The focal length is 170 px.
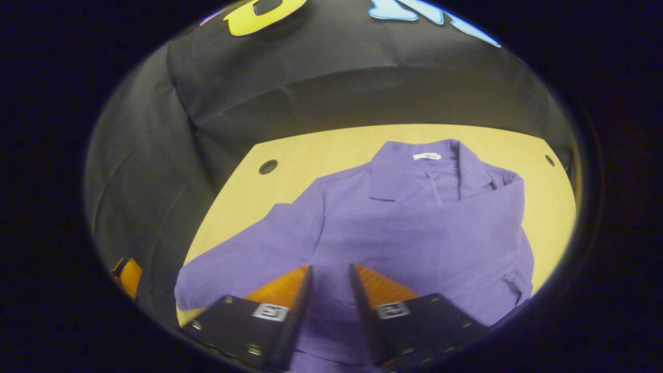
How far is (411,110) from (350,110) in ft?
0.50

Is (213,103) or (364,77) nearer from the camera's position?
(364,77)

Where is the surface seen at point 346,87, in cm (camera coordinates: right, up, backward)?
(4.5, 30.2, -31.2)

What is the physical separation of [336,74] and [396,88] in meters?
0.14

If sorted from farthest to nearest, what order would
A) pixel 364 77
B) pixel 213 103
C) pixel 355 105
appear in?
pixel 213 103 → pixel 355 105 → pixel 364 77

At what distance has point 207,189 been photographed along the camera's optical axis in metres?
0.75

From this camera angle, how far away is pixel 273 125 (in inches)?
21.82

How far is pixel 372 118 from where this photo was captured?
0.37m

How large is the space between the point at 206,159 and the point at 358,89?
705mm

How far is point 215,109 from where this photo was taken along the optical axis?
18.26 inches

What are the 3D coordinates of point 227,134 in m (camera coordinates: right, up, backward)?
(-0.405, 0.311, -0.556)

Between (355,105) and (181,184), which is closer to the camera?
(355,105)

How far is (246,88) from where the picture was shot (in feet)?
1.38

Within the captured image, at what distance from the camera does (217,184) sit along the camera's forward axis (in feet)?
2.41

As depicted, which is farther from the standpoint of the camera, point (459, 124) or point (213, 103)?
point (213, 103)

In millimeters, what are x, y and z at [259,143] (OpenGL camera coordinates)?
(-272, 271, -612)

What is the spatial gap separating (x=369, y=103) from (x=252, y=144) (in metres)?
0.49

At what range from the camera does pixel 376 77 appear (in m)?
0.27

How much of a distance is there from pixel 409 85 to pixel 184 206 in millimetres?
1222

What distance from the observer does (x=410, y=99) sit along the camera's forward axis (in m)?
0.29

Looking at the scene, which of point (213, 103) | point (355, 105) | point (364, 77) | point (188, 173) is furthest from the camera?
point (188, 173)

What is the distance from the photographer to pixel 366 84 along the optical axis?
0.29m

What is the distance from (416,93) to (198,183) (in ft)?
3.28
